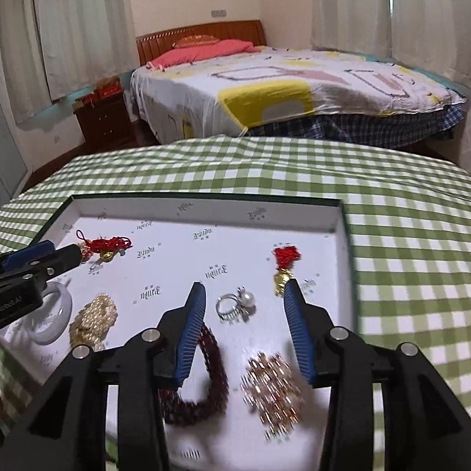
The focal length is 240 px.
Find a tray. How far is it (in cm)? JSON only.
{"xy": [214, 240], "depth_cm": 22.8}
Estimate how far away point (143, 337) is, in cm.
7.4
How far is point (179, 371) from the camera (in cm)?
6.6
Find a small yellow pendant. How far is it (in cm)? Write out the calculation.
Position in the image: (278, 278)
Edges: (274, 292), (287, 269)
Size in pixels = √((287 - 274)² + (292 - 269)²) = 26 px
True size ≈ 2.1 cm
Distance = focal length · true size / size in pixels = 240 · 2.1 / 26 = 19.4 cm
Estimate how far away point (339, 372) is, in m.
0.061
